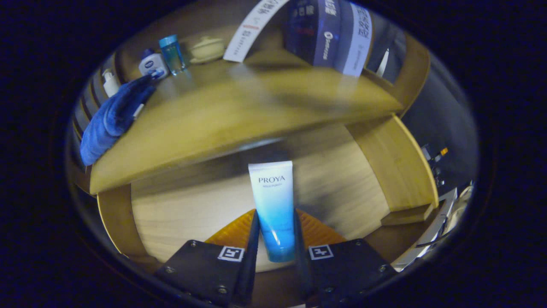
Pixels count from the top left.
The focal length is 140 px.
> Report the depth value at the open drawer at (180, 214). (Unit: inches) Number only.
7
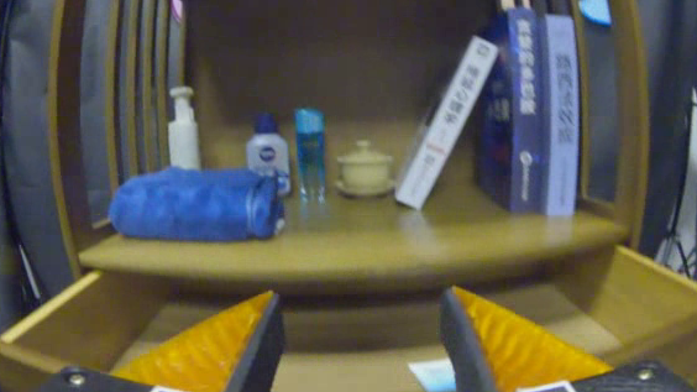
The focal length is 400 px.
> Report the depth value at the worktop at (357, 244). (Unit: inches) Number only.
15
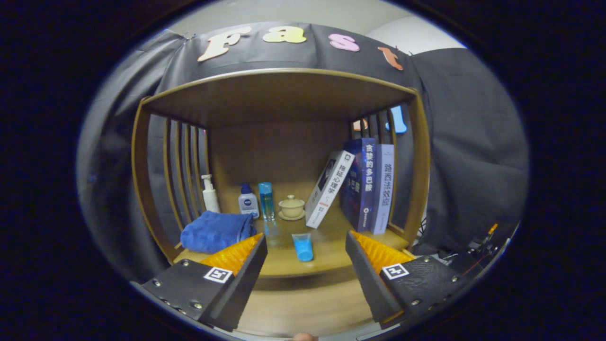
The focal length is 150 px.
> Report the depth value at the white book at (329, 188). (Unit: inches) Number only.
15
